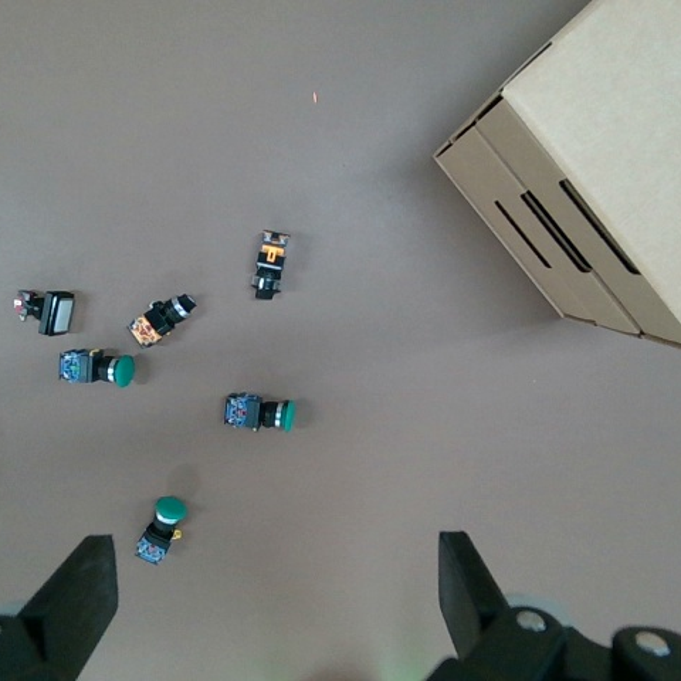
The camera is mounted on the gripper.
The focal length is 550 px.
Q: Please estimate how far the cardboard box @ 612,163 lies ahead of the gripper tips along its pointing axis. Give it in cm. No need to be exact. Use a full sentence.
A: In the pointing direction, the distance still to close between the jaws and the cardboard box @ 612,163 is 23 cm.
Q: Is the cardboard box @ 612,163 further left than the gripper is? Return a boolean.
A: False
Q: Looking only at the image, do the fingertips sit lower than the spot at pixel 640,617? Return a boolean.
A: False.
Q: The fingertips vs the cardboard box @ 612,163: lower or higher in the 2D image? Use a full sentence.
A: The fingertips are lower in the 2D image.
